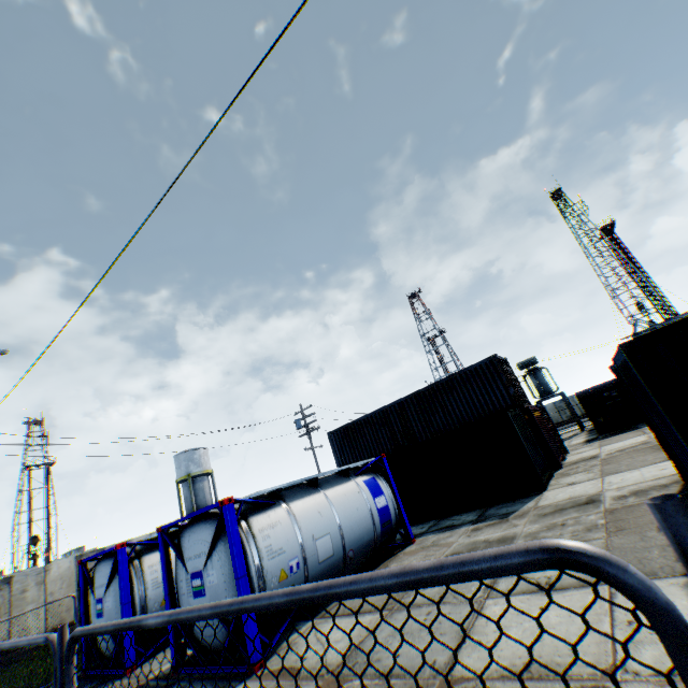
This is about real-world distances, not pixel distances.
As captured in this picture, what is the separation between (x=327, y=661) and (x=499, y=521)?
22.6 ft

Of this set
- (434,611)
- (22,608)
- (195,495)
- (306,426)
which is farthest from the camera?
(195,495)

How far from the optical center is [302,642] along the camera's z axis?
679cm

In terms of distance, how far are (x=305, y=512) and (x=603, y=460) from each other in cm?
1262

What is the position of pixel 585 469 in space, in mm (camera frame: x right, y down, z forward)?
(9531, 4946, 13586)

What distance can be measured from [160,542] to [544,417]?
63.1 ft

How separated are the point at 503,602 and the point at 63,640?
5862 mm

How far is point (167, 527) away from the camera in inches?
332

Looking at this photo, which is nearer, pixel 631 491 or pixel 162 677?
pixel 162 677

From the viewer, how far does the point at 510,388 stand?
17375 millimetres

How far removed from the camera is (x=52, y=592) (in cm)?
1644

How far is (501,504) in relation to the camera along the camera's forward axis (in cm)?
1264

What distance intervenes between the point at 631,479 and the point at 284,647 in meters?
10.1

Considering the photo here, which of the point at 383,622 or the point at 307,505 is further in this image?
the point at 307,505

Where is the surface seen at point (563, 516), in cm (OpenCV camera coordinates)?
(559, 438, 874)

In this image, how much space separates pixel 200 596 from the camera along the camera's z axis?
7371 mm

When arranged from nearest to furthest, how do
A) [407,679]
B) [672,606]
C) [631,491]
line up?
[672,606], [407,679], [631,491]

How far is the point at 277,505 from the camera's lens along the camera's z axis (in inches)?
338

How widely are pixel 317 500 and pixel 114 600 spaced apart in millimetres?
6378

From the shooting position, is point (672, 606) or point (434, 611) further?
point (434, 611)

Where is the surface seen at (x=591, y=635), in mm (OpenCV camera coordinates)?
(2907, 3424, 4035)

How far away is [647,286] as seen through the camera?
5056 cm

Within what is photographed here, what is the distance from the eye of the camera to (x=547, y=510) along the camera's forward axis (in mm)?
9820
